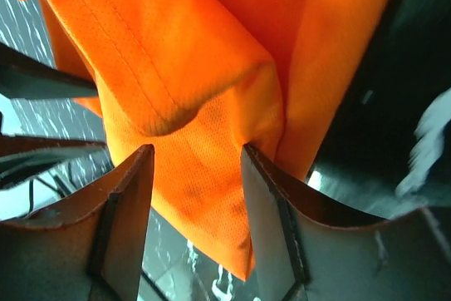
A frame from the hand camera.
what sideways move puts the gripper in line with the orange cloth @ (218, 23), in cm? From here, 0.8 centimetres right.
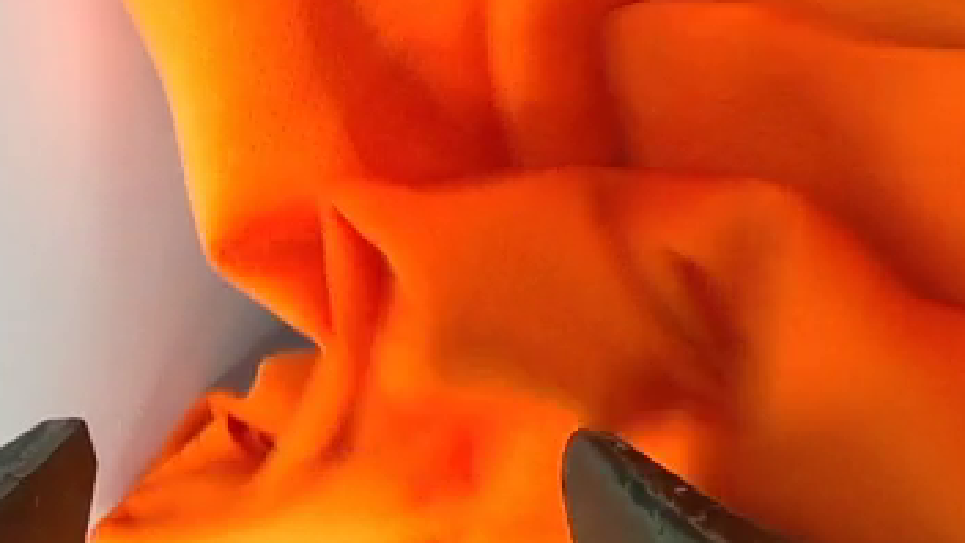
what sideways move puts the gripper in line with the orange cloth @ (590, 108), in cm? From here, 3.6 centimetres right.
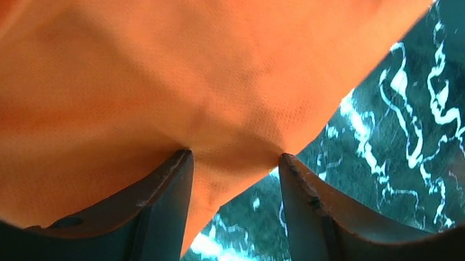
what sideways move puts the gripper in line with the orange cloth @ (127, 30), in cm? From here, 3.3 centimetres left.
